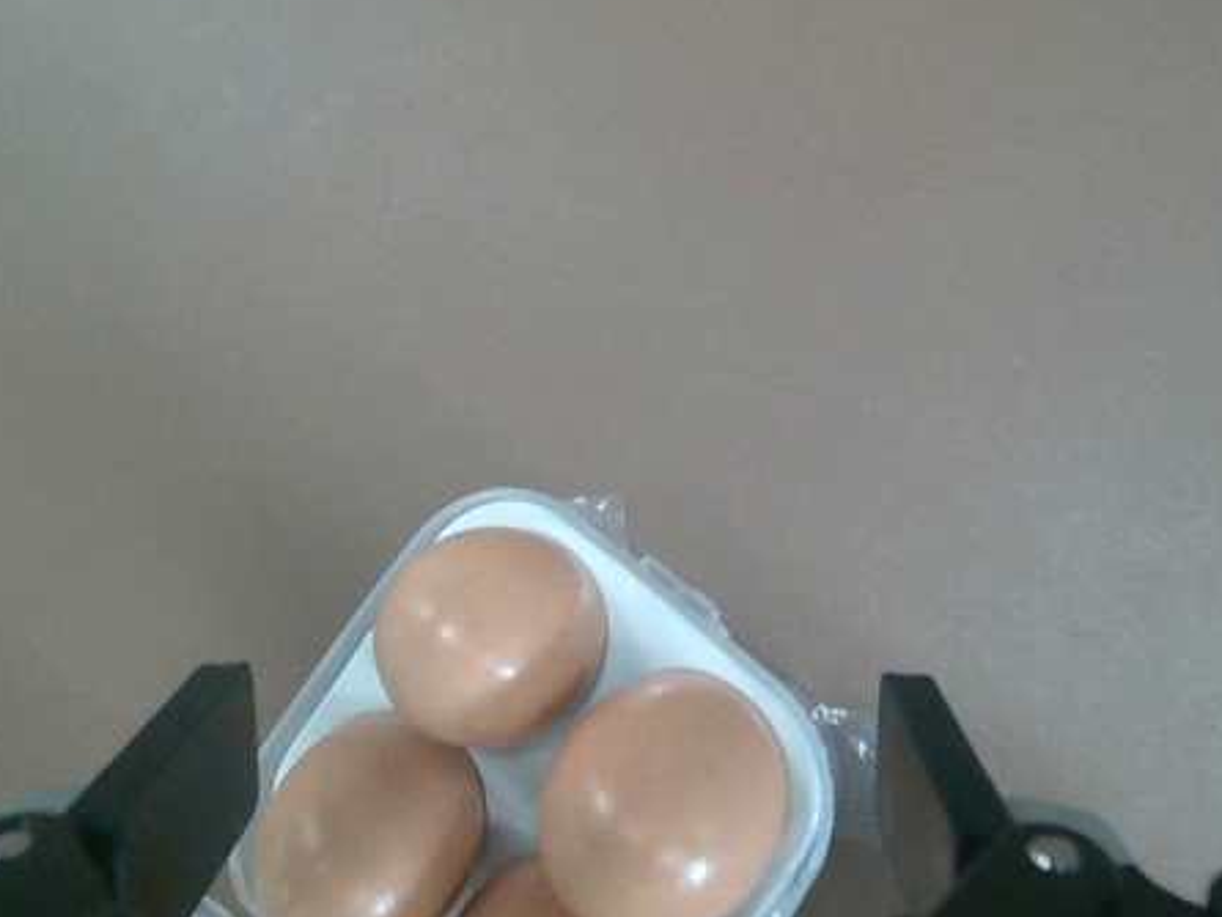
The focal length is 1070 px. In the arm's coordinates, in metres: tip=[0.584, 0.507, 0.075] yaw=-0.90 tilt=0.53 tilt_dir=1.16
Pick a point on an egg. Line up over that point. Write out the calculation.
Egg: at (668, 789)
Spot straight below the gripper: (633, 696)
Gap right in the picture ≈ 0.008 m
Gap up in the picture ≈ -0.015 m
Picture right, in the arm's axes = (cos(yaw), sin(yaw)) = (cos(-0.90), sin(-0.90)) = (0.622, -0.783)
Picture up, in the arm's axes = (-sin(yaw), cos(yaw)) = (0.783, 0.622)
Move = gap right × picture right + gap up × picture up = 0.008 × (0.622, -0.783) + (-0.015) × (0.783, 0.622) = (-0.007, -0.016) m
Goal = tip + move = (0.584, 0.507) + (-0.007, -0.016) = (0.577, 0.491) m
Distance to move = √((-0.007)² + (-0.016)²) = 0.017 m
Lined up to begin with (within 0.02 m)? 0.017 < 0.02, so yes
